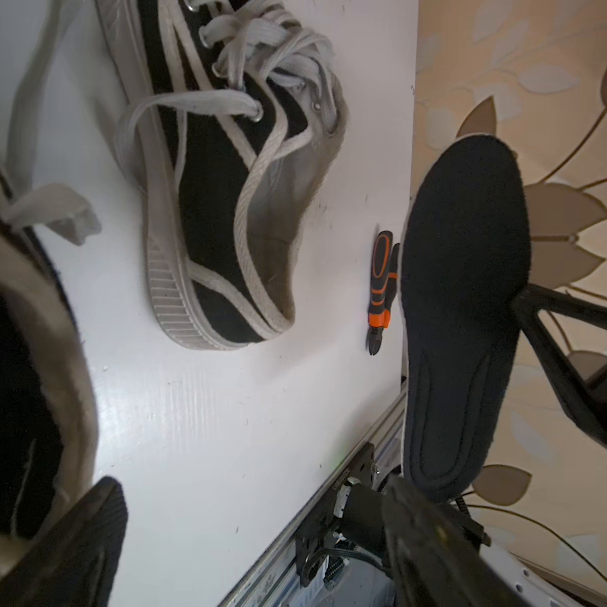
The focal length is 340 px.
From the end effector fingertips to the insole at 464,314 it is 19 cm.
